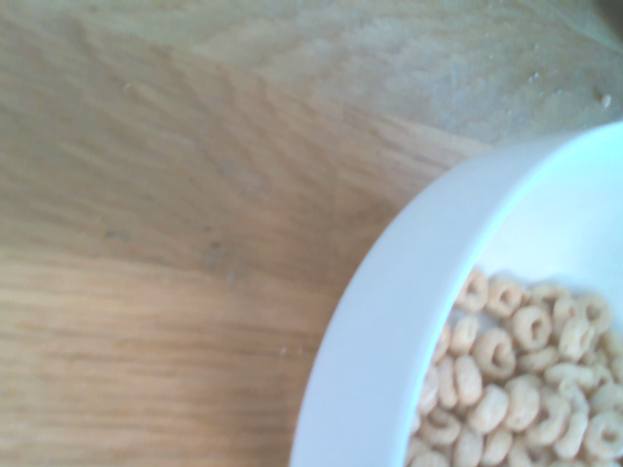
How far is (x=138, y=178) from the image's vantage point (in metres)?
0.142

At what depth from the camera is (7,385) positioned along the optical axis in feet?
0.421

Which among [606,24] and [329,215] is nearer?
[329,215]

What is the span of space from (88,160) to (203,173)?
2.7 centimetres

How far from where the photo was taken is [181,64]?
143 mm

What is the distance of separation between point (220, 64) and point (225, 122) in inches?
0.55

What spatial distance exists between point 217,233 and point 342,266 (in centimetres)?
3.8

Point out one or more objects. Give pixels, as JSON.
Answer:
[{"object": "cereal", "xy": [516, 390]}]

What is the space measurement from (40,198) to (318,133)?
2.80 inches

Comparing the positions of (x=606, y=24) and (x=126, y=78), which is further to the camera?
(x=606, y=24)

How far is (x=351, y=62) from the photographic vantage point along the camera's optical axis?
0.543ft

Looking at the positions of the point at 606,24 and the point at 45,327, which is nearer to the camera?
the point at 45,327

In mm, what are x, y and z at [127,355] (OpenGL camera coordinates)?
(-44, -30, -141)

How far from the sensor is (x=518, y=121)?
19.8 centimetres

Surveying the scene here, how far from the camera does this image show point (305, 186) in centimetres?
16.0

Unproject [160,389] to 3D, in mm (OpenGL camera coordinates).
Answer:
(-37, -39, -144)

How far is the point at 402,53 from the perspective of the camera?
0.572ft

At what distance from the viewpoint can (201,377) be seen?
14.9cm
